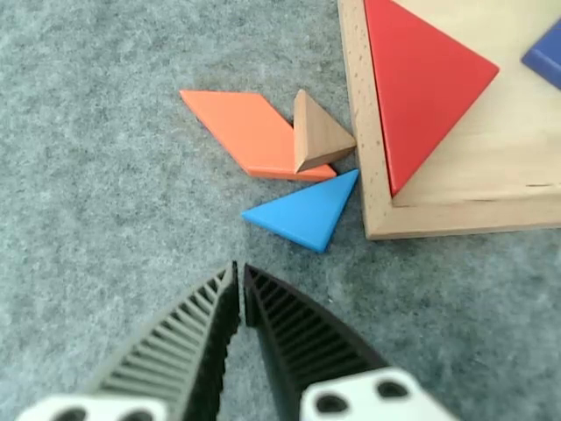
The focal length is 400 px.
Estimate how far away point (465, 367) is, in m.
0.138
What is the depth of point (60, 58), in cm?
18.7
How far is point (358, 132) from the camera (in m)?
0.153
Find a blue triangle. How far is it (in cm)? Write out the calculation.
Pixel: (308, 210)
Endpoints: (299, 190), (322, 252)
Span in pixels = sqrt((322 - 299)**2 + (252 - 190)**2) = 66 px
True span ~ 2.5 cm
Depth = focal length * true span / span in pixels = 400 * 2.5 / 66 = 15.2 cm
